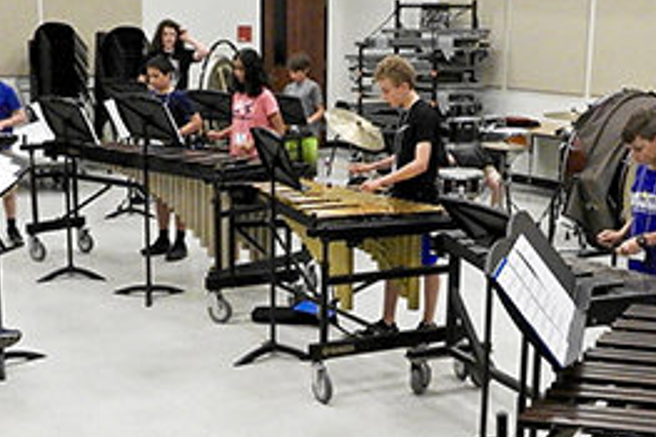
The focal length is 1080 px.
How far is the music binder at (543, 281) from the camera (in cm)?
271.7
